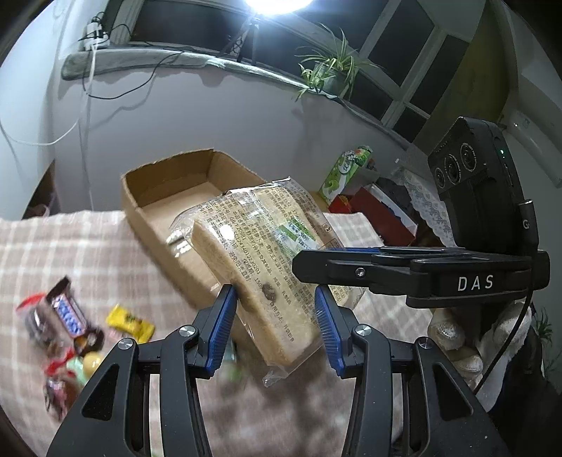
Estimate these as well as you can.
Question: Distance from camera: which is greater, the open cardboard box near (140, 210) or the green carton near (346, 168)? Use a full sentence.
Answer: Of the open cardboard box near (140, 210) and the green carton near (346, 168), the more distant from the viewpoint is the green carton.

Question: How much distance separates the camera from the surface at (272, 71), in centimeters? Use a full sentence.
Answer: The estimated depth of the surface at (272, 71) from the camera is 53.1 cm.

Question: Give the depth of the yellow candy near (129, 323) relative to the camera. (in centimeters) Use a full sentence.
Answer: The scene depth at the yellow candy near (129, 323) is 15.1 cm.

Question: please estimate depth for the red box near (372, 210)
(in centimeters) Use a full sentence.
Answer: Measured from the camera, the red box near (372, 210) is 80.9 cm away.

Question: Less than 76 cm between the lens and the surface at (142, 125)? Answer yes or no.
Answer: Yes.

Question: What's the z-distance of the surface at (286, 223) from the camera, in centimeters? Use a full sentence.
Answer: The surface at (286, 223) sits 14.1 cm from the camera.

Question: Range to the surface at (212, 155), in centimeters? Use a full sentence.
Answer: From where the picture was taken, the surface at (212, 155) is about 31.7 cm away.

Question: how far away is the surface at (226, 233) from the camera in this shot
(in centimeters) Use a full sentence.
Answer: The distance between the lens and the surface at (226, 233) is 11.5 cm.

